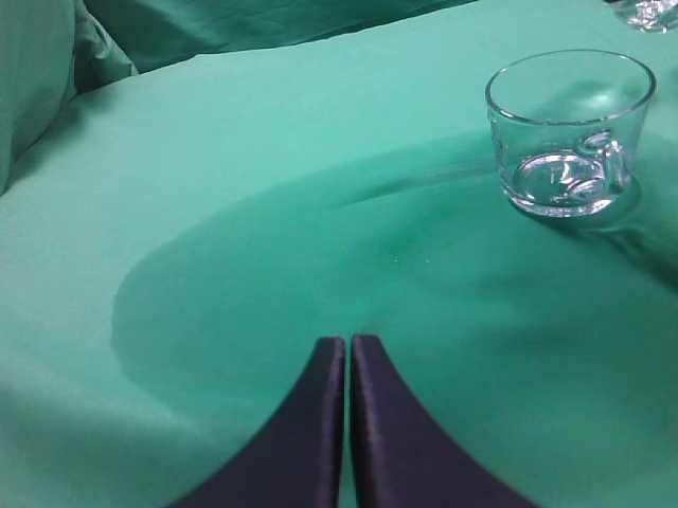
### Say which is nearer to the lens: pixel [621, 271] or pixel [360, 125].
pixel [621, 271]

### Estimate the camera's range to pixel [235, 436]. Answer in cm. Number only.
24.8

### Pixel [161, 55] and pixel [432, 295]: distance? Answer in cm. Number only.
54.2

### Give me the depth of pixel [245, 197]. Answer in cm. Number only.
40.3

### In this picture, how far from the camera is pixel [161, 55]? Answer in cm. Number only.
67.3

### What distance separates pixel [432, 295] from the camera? Answer in cm. Number only.
29.3

### Is the gap between the camera and pixel [78, 306] smaller than 70 centimeters?
Yep

